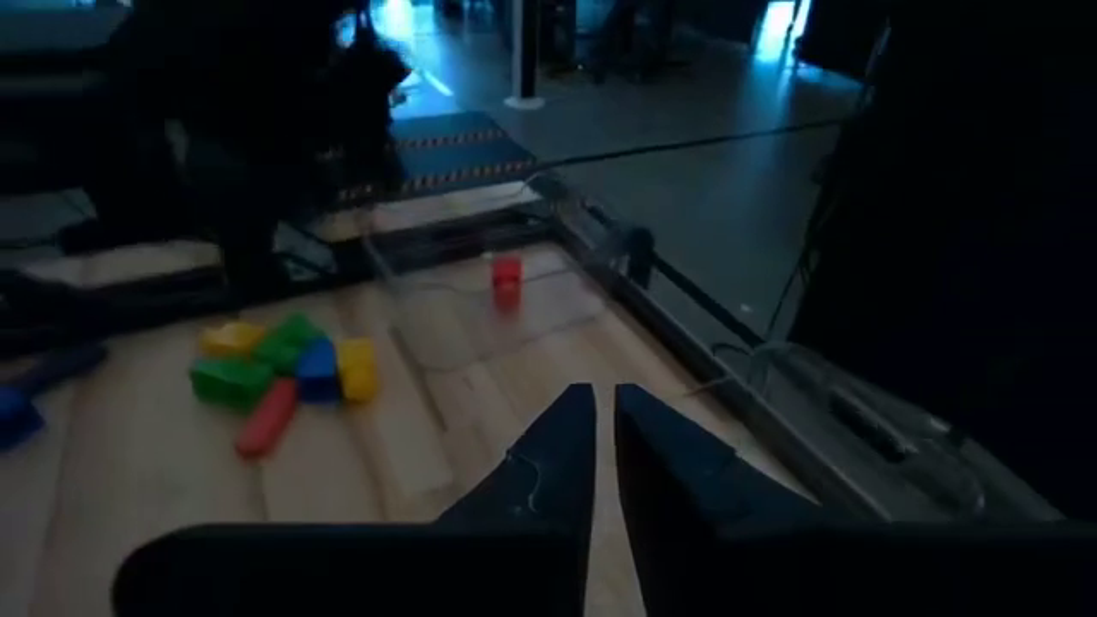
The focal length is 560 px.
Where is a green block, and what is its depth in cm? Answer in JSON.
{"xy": [230, 379], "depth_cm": 47.1}
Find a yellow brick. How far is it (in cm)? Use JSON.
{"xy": [227, 341], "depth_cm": 50.9}
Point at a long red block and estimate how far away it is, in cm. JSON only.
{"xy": [257, 439], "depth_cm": 44.4}
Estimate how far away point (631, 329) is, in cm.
60.3
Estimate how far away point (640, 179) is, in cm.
316.3
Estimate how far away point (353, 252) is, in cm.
66.9
